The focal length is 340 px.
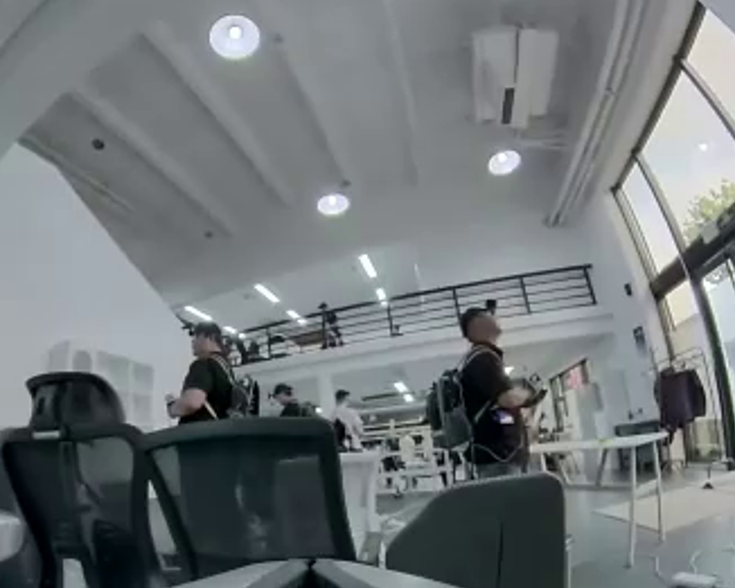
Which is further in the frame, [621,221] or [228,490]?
[621,221]

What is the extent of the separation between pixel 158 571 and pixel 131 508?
20.8 centimetres

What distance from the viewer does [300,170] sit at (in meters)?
5.524

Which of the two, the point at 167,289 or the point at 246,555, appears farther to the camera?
the point at 167,289

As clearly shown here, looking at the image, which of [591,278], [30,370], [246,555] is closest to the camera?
[246,555]

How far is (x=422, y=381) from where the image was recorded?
560.5cm

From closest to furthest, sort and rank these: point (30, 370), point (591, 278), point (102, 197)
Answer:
point (30, 370)
point (102, 197)
point (591, 278)

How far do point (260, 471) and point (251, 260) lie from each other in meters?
5.951

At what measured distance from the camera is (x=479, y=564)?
1.797 feet

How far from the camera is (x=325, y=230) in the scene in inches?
241.68

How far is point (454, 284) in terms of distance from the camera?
5844 mm

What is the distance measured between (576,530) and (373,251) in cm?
501.6

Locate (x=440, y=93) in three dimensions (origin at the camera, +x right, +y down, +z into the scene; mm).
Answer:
(1006, -2718, 4583)

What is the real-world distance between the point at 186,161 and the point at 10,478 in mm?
5278

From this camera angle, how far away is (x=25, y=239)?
197.2 cm

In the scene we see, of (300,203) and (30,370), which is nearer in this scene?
(30,370)

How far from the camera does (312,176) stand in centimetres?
567.0

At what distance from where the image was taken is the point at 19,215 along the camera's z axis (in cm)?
195.4

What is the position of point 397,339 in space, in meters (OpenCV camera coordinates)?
(0.501, 0.717, 5.590)

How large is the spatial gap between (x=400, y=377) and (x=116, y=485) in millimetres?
5209

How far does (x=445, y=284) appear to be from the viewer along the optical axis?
5867 millimetres

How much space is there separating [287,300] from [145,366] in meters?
3.554

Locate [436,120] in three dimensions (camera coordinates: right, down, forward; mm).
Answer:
(998, -2500, 4954)
